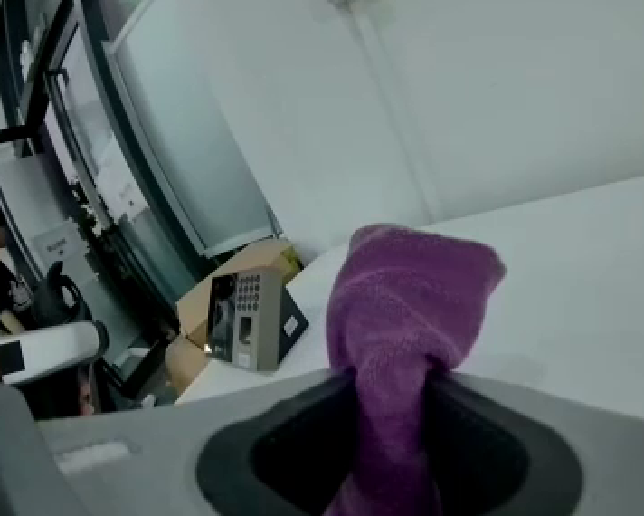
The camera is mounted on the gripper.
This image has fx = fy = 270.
**At what distance from the camera does pixel (288, 24) appear (inches)? Roughly is fine. Number only.**
18

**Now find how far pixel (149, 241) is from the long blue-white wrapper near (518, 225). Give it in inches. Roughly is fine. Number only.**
no long blue-white wrapper in this image

